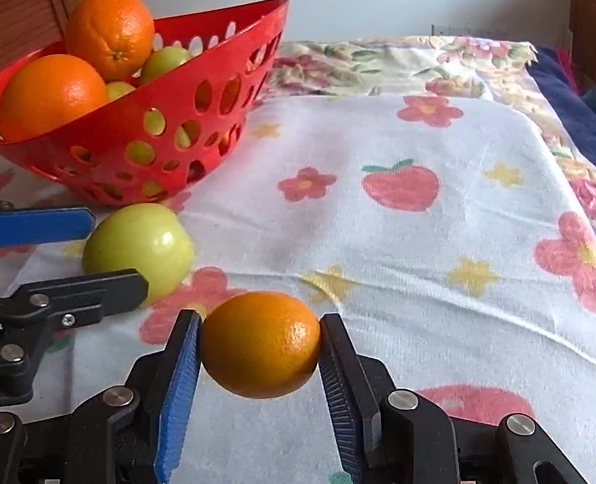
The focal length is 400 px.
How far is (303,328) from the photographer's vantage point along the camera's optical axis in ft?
0.352

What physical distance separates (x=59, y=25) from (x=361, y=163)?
126.8cm

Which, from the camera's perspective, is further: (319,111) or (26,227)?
(319,111)

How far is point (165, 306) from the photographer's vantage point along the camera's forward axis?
0.634 feet

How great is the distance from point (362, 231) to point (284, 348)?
124mm

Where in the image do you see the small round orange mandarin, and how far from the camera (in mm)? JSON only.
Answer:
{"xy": [262, 344], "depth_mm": 102}

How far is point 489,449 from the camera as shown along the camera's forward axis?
6.9cm

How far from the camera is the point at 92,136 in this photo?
16.9 centimetres

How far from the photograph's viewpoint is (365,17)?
1.771 m

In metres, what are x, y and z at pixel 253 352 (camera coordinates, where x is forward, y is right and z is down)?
(0.102, -0.011, 0.029)

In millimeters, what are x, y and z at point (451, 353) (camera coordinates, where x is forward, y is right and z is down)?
(159, 66, 48)

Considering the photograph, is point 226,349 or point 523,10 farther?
point 523,10

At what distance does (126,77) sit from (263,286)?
0.212m

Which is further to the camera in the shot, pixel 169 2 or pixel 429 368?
pixel 169 2

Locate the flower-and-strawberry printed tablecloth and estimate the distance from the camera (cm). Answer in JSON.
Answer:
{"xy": [452, 256], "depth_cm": 19.6}

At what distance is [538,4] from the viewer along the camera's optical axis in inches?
58.04

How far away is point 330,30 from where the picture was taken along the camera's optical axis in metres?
1.859

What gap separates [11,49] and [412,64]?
3.798ft

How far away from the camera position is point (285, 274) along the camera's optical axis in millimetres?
202
